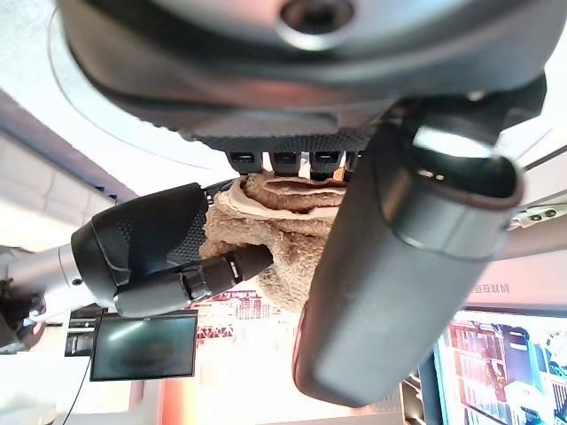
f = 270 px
Quick check: how far is the spot at <462, 297> from the spot at <371, 361> (mm)? Tell me briefly. Around 34 mm.
depth check: the spot at <135, 268> vs the spot at <353, 245>, which is farther
Answer in a sentence. The spot at <135, 268> is further away.
How far is the spot at <327, 192> from where the picture was taken (mm)? Tell me briefly. 167 mm from the camera.
